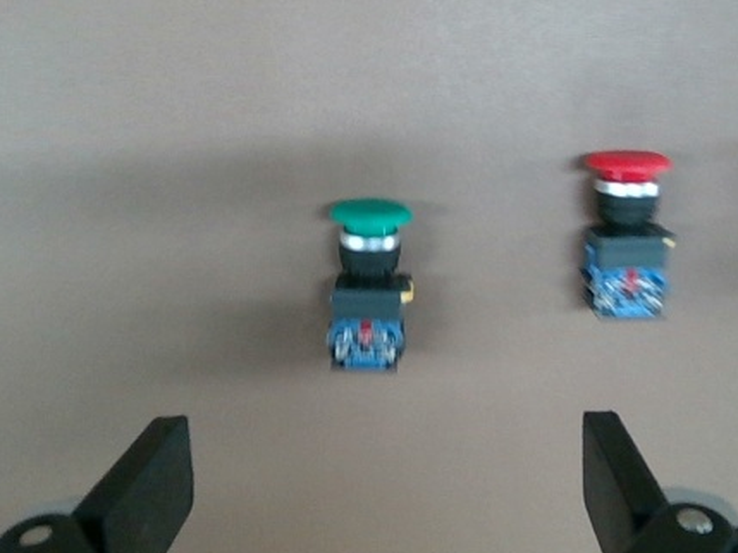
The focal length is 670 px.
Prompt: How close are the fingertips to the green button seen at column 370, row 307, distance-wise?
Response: about 14.8 cm

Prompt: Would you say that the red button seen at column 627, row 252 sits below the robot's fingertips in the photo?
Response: no

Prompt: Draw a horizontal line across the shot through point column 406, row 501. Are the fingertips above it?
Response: yes

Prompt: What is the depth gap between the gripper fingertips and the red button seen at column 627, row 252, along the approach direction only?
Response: about 14.6 cm

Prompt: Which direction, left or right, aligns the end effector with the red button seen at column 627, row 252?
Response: right

